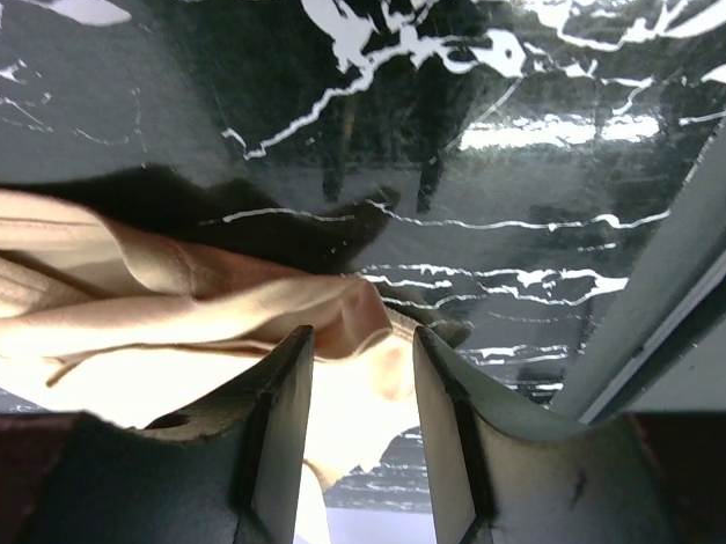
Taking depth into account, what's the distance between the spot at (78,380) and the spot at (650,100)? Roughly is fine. roughly 0.25 meters
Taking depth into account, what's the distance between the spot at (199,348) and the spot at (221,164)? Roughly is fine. roughly 0.08 meters
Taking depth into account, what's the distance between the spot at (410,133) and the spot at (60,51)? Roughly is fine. roughly 0.08 meters
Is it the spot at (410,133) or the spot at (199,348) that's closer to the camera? the spot at (410,133)
